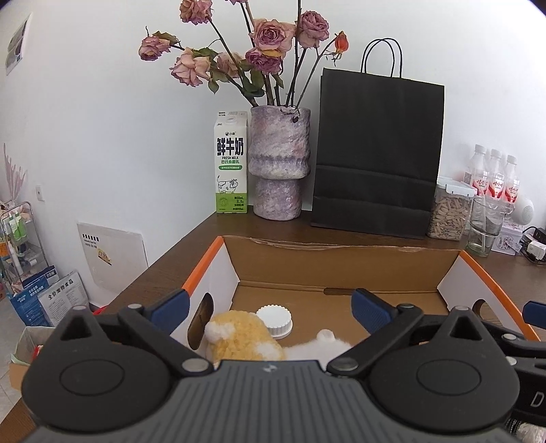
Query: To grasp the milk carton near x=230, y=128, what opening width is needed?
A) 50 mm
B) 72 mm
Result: B
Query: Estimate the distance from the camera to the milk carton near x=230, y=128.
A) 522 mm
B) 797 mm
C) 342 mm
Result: A
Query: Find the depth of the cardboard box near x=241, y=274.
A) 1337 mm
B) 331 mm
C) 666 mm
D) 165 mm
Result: B
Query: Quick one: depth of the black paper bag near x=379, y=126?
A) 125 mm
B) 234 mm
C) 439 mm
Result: C
